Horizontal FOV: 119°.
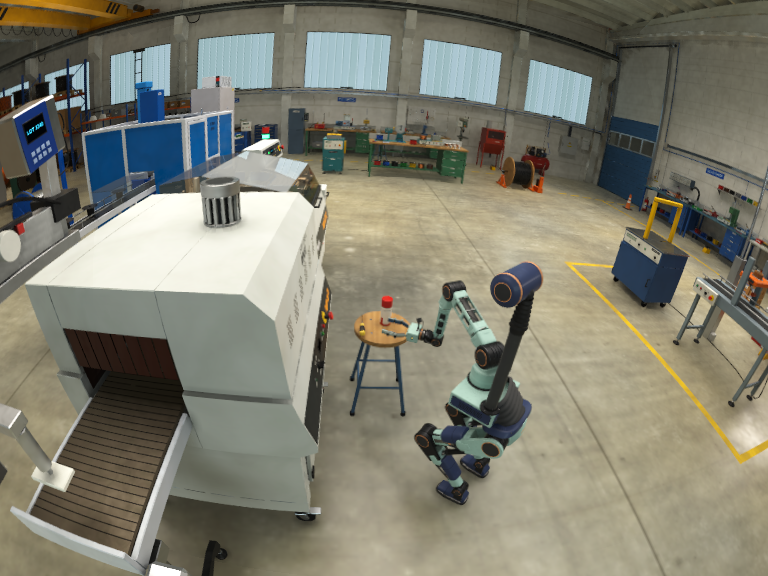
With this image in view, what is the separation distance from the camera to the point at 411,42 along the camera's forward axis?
994.4cm

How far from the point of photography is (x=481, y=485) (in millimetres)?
1880

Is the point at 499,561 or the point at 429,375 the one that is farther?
the point at 429,375

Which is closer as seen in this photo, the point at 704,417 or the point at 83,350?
the point at 83,350

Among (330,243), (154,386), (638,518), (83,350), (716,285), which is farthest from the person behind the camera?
(330,243)

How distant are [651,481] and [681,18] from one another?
12.18 metres

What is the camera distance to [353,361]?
9.166ft

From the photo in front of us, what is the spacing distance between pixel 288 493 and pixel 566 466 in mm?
1697

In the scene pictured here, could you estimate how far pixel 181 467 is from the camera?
1.30 meters

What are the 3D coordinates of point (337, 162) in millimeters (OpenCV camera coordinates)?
(-1112, -3002, 8480)

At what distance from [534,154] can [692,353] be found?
10223 mm

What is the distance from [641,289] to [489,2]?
10948 millimetres

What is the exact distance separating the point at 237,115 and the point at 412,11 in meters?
6.58

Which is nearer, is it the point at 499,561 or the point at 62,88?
the point at 499,561

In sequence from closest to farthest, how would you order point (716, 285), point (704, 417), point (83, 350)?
point (83, 350) → point (704, 417) → point (716, 285)

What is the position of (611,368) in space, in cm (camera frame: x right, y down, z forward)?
(205.7, 72.8, 286.5)

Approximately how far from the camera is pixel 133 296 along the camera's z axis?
89.7 centimetres

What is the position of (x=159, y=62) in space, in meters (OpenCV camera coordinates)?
(-7.757, -7.792, 9.500)

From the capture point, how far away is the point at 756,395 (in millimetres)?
2409

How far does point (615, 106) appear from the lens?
35.220ft

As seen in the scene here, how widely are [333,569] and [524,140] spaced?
44.020 feet

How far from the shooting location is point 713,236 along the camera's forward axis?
7036 mm

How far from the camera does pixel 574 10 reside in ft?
29.35
